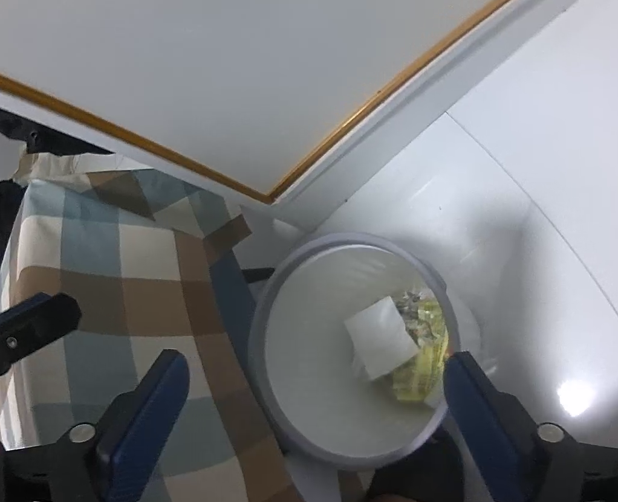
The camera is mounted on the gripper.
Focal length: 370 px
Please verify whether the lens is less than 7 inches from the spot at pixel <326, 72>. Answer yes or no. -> no
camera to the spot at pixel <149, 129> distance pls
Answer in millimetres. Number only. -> 343
